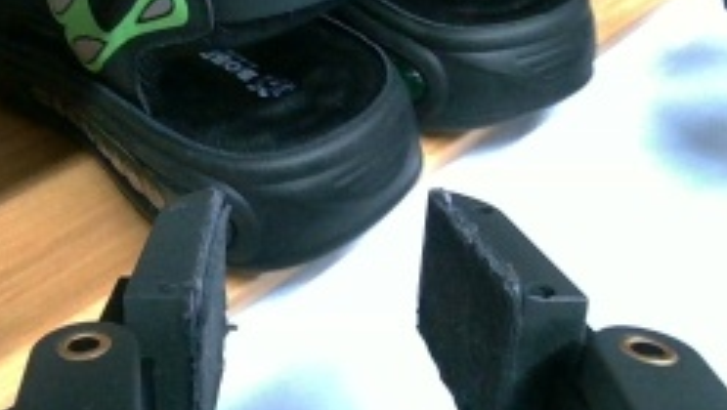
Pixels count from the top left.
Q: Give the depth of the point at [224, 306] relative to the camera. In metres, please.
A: 0.092
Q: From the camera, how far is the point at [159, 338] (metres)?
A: 0.070
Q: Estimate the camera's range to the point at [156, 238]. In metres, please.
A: 0.082
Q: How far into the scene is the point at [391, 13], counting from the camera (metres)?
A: 0.176
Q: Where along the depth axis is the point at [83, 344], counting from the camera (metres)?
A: 0.066
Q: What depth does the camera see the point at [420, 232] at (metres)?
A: 0.182
